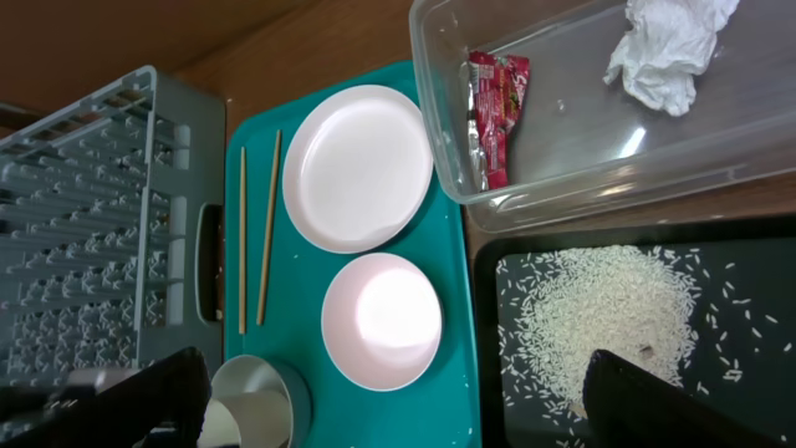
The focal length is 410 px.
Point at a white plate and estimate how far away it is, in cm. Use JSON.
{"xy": [357, 161], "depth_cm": 44.9}
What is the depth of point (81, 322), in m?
0.594
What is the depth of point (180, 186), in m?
0.494
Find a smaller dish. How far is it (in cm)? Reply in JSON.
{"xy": [382, 312], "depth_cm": 39.7}
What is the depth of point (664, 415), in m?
0.068
